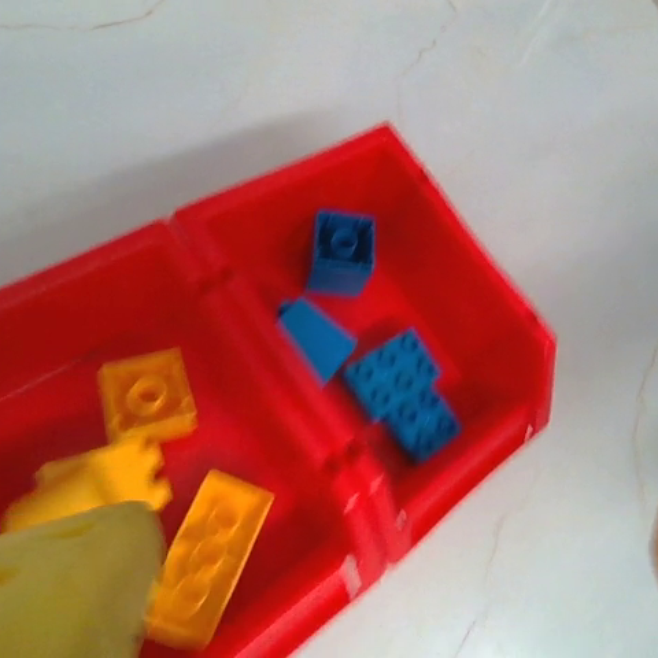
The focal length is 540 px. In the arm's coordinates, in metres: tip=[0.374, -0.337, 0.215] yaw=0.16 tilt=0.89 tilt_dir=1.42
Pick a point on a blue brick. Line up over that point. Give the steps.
Blue brick: at (400, 369)
Where the gripper would land: (270, 542)
Gap right in the picture ~ 0.061 m
Gap up in the picture ~ 0.087 m
Picture right, in the arm's axes = (cos(yaw), sin(yaw)) = (cos(0.16), sin(0.16)) = (0.987, 0.159)
Picture up, in the arm's axes = (-sin(yaw), cos(yaw)) = (-0.159, 0.987)
Move = gap right * picture right + gap up * picture up = 0.061 * (0.987, 0.159) + 0.087 * (-0.159, 0.987) = (0.046, 0.096) m
Goal = tip + move = (0.374, -0.337) + (0.046, 0.096) = (0.420, -0.241) m
Length of the move = sqrt(0.046**2 + 0.096**2) = 0.106 m
Lined up already (within 0.02 m)? 0.106 >= 0.02, so no
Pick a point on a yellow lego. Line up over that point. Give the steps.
Yellow lego: at (218, 533)
Where the gripper would land: (270, 542)
Gap right in the picture ~ -0.025 m
Gap up in the picture ~ 0.003 m
Picture right, in the arm's axes = (cos(yaw), sin(yaw)) = (cos(0.16), sin(0.16)) = (0.987, 0.159)
Picture up, in the arm's axes = (-sin(yaw), cos(yaw)) = (-0.159, 0.987)
Move = gap right * picture right + gap up * picture up = -0.025 * (0.987, 0.159) + 0.003 * (-0.159, 0.987) = (-0.025, -0.001) m
Goal = tip + move = (0.374, -0.337) + (-0.025, -0.001) = (0.349, -0.338) m
Length of the move = sqrt((-0.025)**2 + (-0.001)**2) = 0.025 m
Lined up already (within 0.02 m)? 0.025 >= 0.02, so no
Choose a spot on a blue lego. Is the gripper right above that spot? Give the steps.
Blue lego: at (343, 263)
Where the gripper would land: (270, 542)
Gap right in the picture ~ 0.023 m
Gap up in the picture ~ 0.136 m
Picture right, in the arm's axes = (cos(yaw), sin(yaw)) = (cos(0.16), sin(0.16)) = (0.987, 0.159)
Picture up, in the arm's axes = (-sin(yaw), cos(yaw)) = (-0.159, 0.987)
Move = gap right * picture right + gap up * picture up = 0.023 * (0.987, 0.159) + 0.136 * (-0.159, 0.987) = (0.001, 0.138) m
Goal = tip + move = (0.374, -0.337) + (0.001, 0.138) = (0.375, -0.199) m
Length of the move = sqrt(0.001**2 + 0.138**2) = 0.138 m
Lined up (within 0.02 m)? 0.138 >= 0.02, so no
